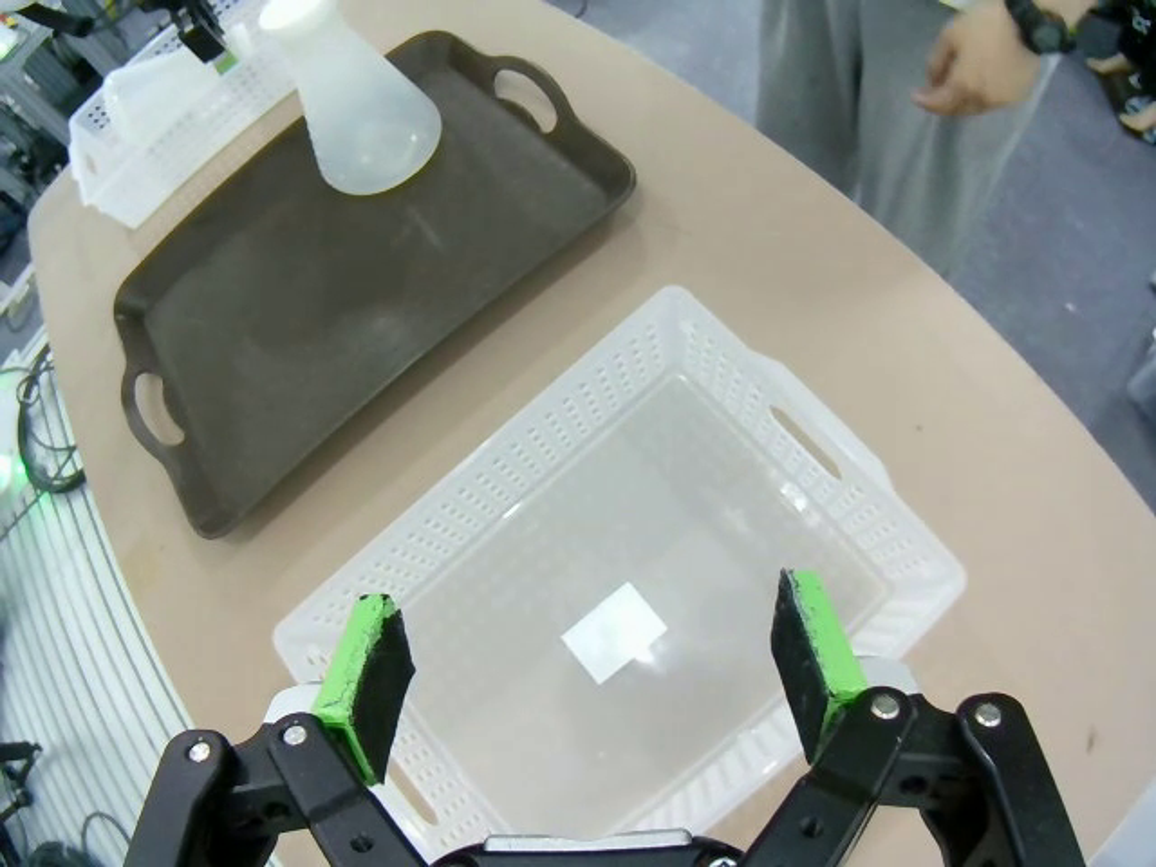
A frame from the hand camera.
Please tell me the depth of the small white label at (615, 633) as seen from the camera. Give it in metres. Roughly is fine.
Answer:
Approximately 0.36 m.
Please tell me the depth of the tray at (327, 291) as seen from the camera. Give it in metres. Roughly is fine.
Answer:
Approximately 0.46 m.
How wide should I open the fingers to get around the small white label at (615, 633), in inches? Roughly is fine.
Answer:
My estimate is 2 in.
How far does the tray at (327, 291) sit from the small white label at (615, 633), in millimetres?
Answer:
Just about 321 mm.
